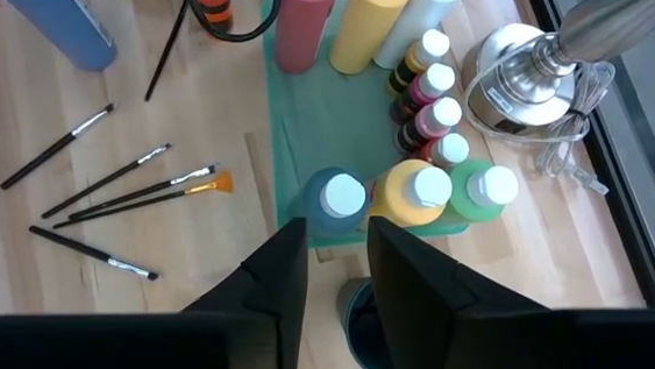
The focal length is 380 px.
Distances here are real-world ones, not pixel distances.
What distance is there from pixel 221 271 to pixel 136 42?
268 mm

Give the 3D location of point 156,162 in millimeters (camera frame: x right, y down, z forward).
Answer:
(-180, -23, 387)

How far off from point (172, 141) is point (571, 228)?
46.9 cm

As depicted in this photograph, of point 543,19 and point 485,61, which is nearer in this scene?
point 485,61

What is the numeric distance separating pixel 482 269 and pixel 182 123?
36.8cm

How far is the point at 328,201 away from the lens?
0.24 m

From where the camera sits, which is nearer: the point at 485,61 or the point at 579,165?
the point at 485,61

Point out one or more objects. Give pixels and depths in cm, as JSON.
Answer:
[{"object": "dark cup", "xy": [361, 314], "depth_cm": 37.7}]

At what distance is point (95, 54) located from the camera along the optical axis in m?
0.36

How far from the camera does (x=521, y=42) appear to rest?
44.2cm

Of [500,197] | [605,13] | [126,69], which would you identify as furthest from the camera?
[126,69]

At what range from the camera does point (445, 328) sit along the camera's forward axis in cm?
6.2

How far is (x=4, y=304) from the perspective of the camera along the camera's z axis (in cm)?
34.2

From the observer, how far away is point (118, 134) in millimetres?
384

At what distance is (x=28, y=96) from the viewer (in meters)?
0.37

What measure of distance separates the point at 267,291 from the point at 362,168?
14.43 inches

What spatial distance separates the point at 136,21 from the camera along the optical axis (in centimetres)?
40.6

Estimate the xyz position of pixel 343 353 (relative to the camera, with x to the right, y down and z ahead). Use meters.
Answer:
(0.016, 0.172, 0.391)
